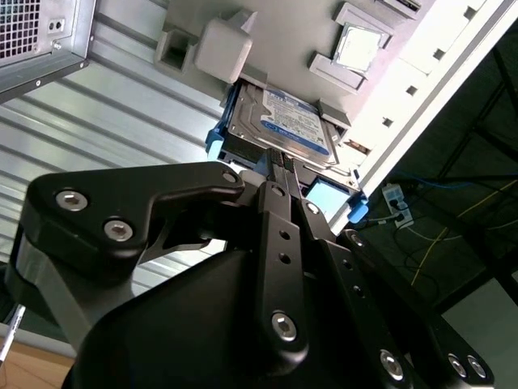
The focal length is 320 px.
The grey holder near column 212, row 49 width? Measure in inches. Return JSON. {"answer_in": 1}
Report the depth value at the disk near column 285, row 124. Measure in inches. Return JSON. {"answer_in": 10}
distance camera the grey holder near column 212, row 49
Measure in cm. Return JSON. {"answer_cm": 19}
